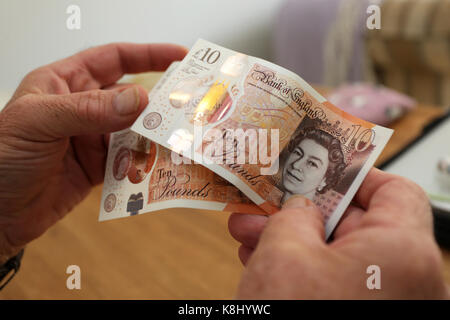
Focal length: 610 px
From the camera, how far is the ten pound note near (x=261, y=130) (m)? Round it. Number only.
0.33
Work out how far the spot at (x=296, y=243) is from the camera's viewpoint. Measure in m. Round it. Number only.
0.26
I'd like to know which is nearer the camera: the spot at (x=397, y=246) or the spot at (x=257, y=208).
spot at (x=397, y=246)
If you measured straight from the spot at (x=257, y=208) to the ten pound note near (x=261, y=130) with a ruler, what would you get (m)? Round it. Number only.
0.04
